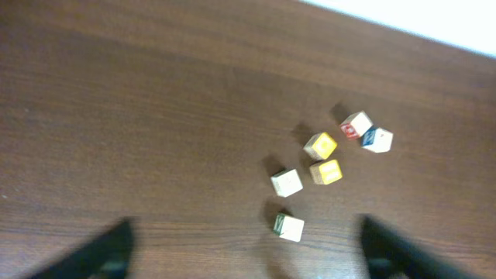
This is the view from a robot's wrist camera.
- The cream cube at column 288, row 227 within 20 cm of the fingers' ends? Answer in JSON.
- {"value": false}
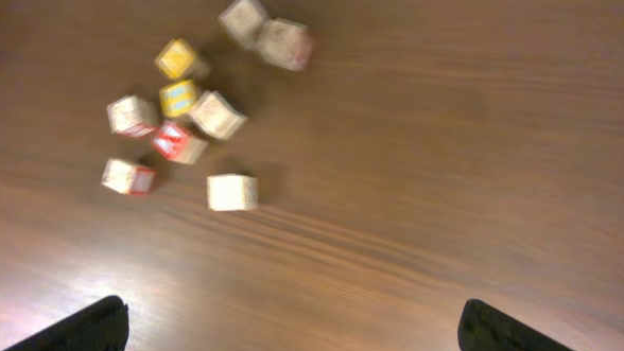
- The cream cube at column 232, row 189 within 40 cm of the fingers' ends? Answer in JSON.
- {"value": true}
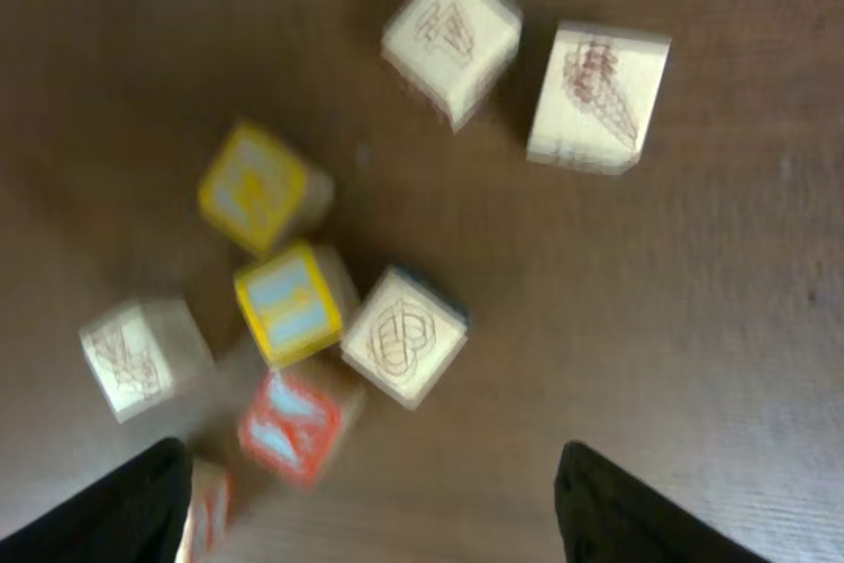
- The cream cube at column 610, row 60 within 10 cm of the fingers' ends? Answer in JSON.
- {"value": false}
